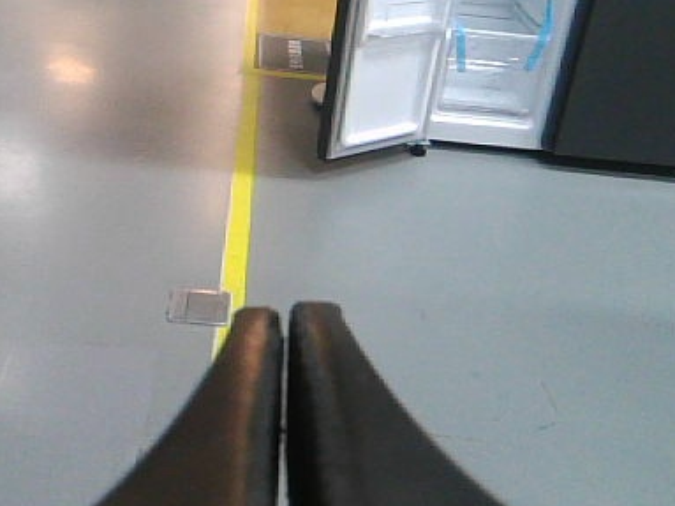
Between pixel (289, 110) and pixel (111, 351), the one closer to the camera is pixel (111, 351).
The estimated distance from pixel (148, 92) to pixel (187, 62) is 1 foot.
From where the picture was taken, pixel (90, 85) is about 9 feet away.
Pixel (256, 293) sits 6 feet from the camera.
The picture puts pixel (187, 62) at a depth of 10 feet.
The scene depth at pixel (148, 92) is 9 feet.
